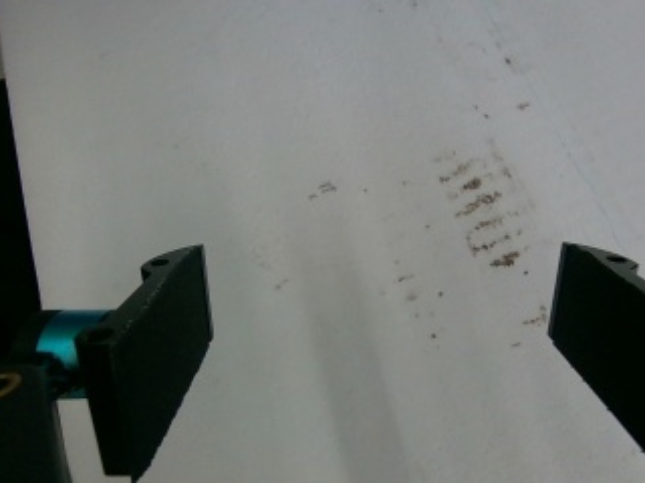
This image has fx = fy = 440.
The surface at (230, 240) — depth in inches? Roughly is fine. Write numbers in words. nine inches
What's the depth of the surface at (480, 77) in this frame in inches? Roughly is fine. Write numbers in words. ten inches
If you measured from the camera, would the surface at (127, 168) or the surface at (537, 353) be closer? the surface at (537, 353)
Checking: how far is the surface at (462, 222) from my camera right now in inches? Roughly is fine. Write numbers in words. nine inches
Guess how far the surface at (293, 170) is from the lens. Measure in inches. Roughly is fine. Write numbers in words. ten inches
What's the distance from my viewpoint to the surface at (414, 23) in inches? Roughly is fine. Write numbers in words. eleven inches
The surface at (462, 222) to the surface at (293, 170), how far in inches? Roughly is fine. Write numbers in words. four inches
